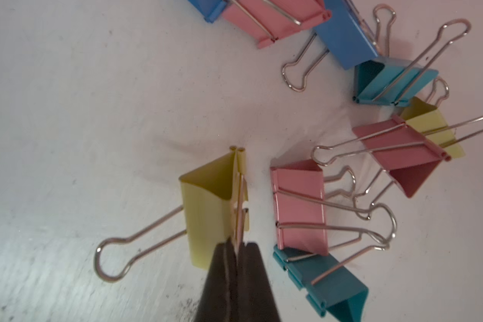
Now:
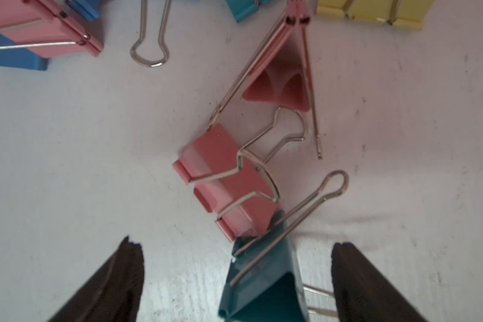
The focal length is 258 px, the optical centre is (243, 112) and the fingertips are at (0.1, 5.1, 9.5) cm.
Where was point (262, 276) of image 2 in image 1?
[337, 286]
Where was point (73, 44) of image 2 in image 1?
[264, 33]
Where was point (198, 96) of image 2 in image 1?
[307, 131]
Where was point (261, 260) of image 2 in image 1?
[330, 274]
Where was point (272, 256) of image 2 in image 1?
[336, 273]
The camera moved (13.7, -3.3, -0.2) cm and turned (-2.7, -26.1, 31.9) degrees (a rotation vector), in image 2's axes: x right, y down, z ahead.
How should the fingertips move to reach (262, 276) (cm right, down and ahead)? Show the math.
Same point in image 1: (337, 286)
Lens distortion: small
Corrected for the turn = (337, 286) rotated by (2.7, 26.1, -31.9) degrees = (628, 197)
Disparity in x = 628 - 262 = 366 px
Pixels from centre = 628 - 243 = 385 px
Depth = (focal length * move right - pixels from centre * move ahead) / disparity = (258 * 13.7 - 385 * (-0.2)) / 366 = (3534.6 - (-77)) / 366 = 3611.6 / 366 = 9.9 cm
Right of the camera: about 0.8 cm
Down from the camera: about 5.9 cm
Offset = (right, down, depth) - fingertips = (0.8, 5.9, 9.9) - (0.1, 5.1, 9.5) = (0.7, 0.8, 0.4) cm
Between the fingers? yes
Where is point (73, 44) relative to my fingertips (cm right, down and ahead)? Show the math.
Same point in image 1: (264, 33)
Lens distortion: small
Corrected for the turn = (264, 33) rotated by (2.7, 26.1, -31.9) degrees = (332, -23)
Disparity in x = 332 - 73 = 259 px
Pixels from centre = 332 - 243 = 89 px
Depth = (focal length * move right - pixels from centre * move ahead) / disparity = (258 * 13.7 - 89 * (-0.2)) / 259 = (3534.6 - (-17.8)) / 259 = 3552.4 / 259 = 13.7 cm
Right of the camera: about -9.0 cm
Down from the camera: about -3.3 cm
Offset = (right, down, depth) - fingertips = (-9.0, -3.3, 13.7) - (0.1, 5.1, 9.5) = (-9.1, -8.4, 4.2) cm
Between the fingers? no
